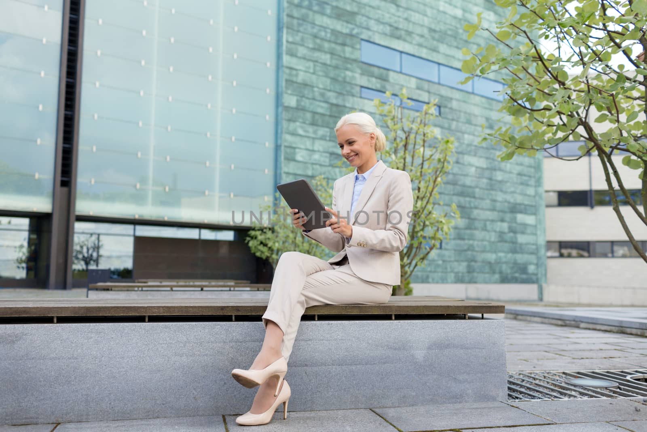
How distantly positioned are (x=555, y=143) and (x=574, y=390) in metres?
2.19

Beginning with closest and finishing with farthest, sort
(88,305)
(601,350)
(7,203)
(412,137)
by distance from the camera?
(88,305)
(601,350)
(412,137)
(7,203)

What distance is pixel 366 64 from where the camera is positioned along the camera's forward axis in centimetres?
2412

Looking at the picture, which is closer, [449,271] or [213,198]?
[213,198]

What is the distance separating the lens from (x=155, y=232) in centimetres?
1947

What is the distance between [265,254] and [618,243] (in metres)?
24.7

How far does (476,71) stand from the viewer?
461 cm

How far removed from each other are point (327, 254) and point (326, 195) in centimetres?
480

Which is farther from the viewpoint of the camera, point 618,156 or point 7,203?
point 618,156

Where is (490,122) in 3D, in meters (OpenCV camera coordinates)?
(9.29, -5.21, 28.55)

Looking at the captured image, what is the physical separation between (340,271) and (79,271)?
664 inches

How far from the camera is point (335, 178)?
22.5 metres

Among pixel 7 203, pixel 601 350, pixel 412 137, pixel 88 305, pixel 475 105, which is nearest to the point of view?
pixel 88 305

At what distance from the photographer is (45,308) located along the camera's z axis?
3.17m

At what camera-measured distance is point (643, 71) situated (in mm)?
3691

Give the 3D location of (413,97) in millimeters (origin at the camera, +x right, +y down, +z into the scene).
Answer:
(4529, -5944, 25859)

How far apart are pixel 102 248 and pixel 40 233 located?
2.03 meters

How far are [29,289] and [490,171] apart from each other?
22495 mm

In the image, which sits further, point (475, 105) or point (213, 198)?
point (475, 105)

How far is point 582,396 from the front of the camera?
4168mm

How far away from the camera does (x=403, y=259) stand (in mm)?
9109

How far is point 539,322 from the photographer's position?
1144cm

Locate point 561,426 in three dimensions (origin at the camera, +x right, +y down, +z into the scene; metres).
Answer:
(1.49, 1.31, 3.21)
